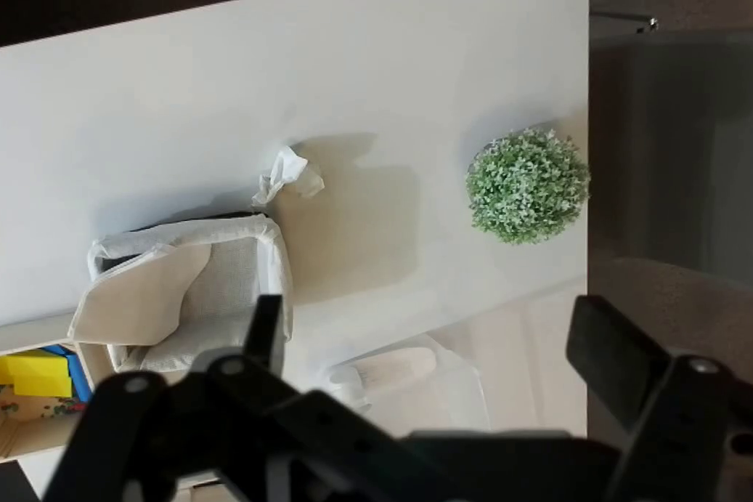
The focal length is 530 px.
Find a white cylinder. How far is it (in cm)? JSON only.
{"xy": [348, 386], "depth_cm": 65.7}
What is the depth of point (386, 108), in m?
0.579
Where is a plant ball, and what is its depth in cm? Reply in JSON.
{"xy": [527, 188], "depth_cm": 52.2}
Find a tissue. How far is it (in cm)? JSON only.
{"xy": [291, 171], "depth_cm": 54.2}
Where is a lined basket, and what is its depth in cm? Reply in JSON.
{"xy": [229, 272], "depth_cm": 59.8}
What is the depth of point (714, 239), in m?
0.927
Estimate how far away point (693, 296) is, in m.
1.775
